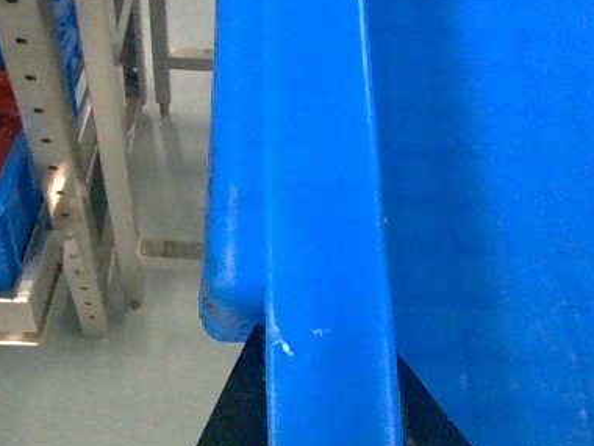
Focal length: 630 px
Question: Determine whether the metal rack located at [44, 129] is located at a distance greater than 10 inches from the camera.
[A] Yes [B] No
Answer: [A] Yes

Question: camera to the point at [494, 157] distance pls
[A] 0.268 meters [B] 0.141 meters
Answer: [A] 0.268 meters

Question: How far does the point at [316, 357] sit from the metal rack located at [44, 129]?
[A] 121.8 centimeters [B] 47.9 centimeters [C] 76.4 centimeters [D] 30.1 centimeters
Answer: [C] 76.4 centimeters

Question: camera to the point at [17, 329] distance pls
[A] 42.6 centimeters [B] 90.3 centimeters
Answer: [B] 90.3 centimeters

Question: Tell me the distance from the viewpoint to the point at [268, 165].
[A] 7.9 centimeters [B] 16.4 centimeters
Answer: [A] 7.9 centimeters

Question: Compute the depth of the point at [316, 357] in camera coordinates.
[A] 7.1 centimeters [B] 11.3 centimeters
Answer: [A] 7.1 centimeters

